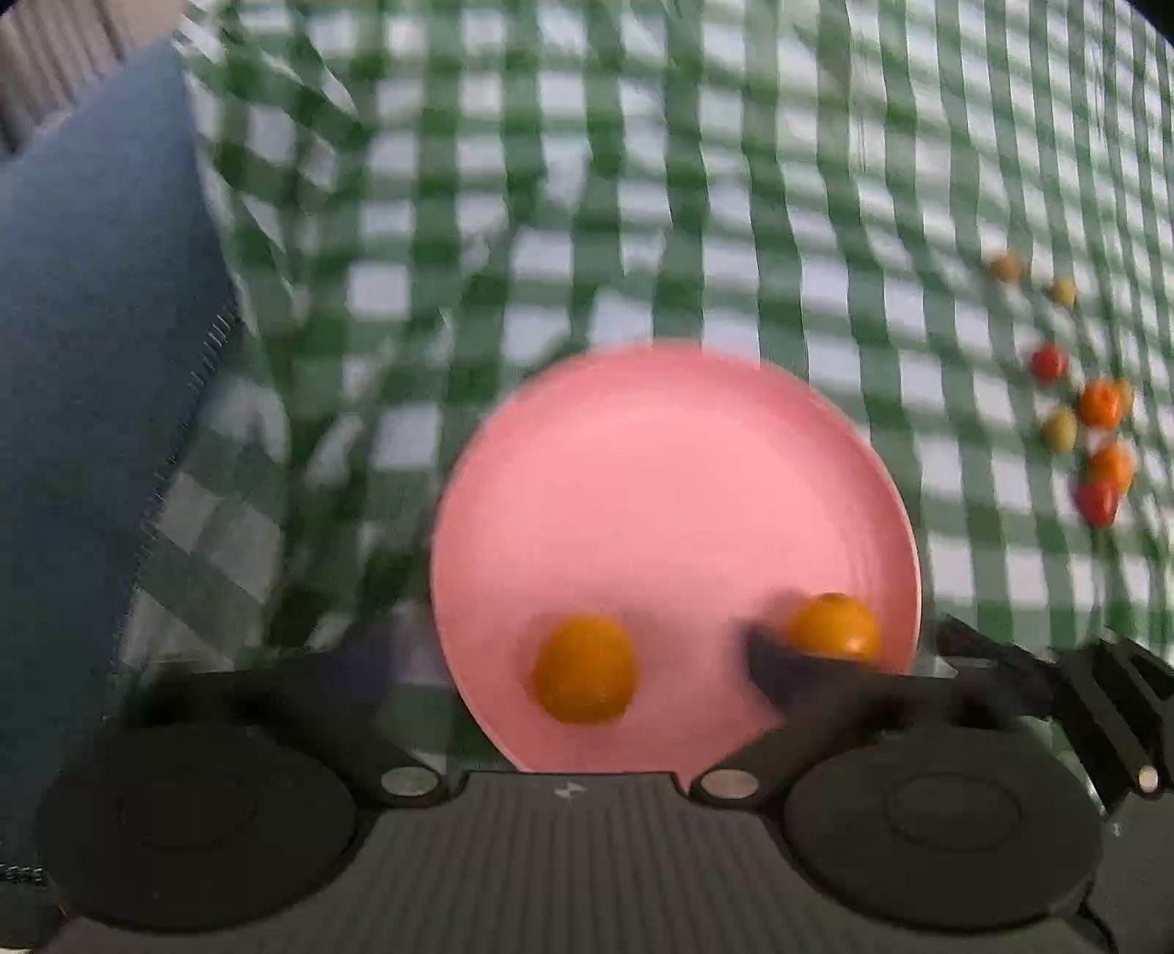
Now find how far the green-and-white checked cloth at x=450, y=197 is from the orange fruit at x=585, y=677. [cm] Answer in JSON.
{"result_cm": 28.9}
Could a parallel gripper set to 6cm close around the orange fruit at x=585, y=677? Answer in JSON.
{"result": true}
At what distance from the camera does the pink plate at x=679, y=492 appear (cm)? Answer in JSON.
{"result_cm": 23.0}
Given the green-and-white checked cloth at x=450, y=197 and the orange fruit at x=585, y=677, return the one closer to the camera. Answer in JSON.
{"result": "orange fruit"}
